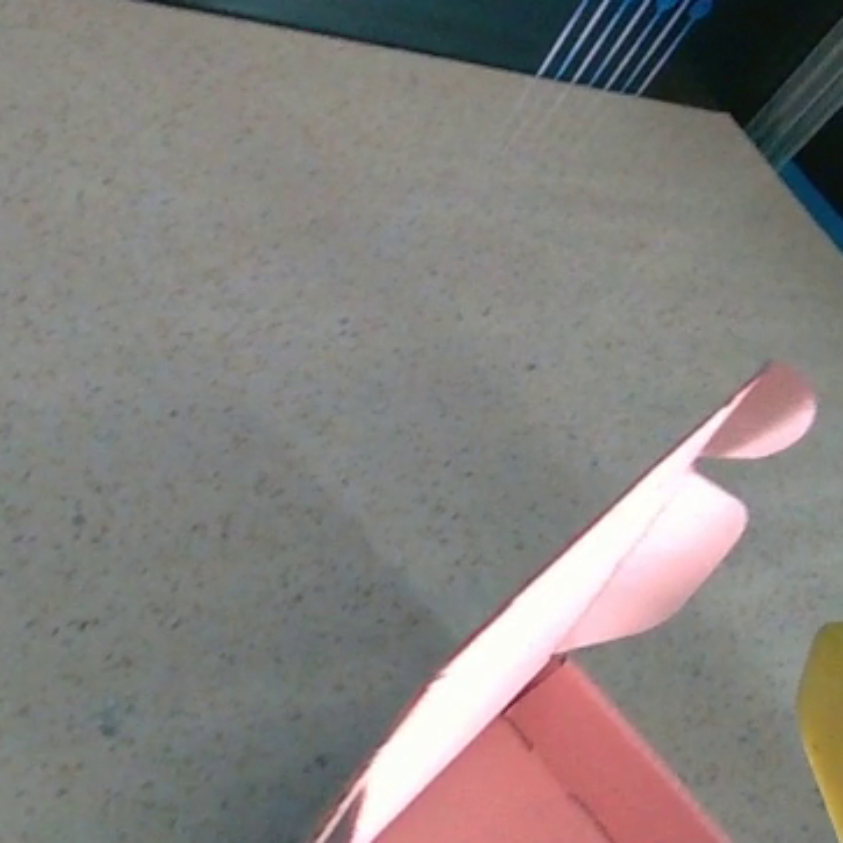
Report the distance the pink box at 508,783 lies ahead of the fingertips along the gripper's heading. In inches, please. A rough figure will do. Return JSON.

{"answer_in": 6}

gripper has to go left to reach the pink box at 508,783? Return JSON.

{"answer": false}

